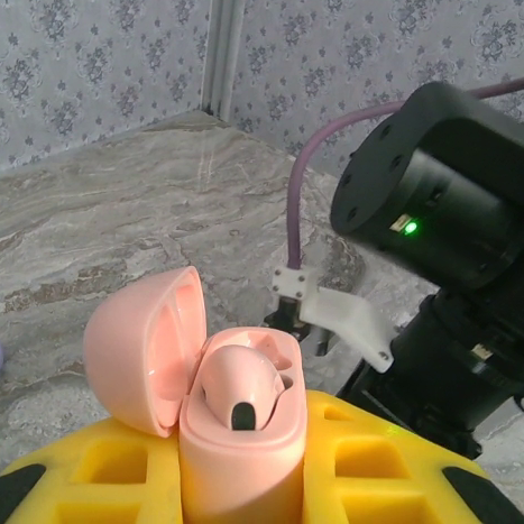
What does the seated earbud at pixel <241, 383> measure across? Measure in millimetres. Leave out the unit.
13
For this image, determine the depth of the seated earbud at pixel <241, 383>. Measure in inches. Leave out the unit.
2.6
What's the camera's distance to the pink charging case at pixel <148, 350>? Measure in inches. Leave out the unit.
2.5
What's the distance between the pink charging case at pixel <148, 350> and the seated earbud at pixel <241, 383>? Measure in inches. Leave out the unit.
0.6
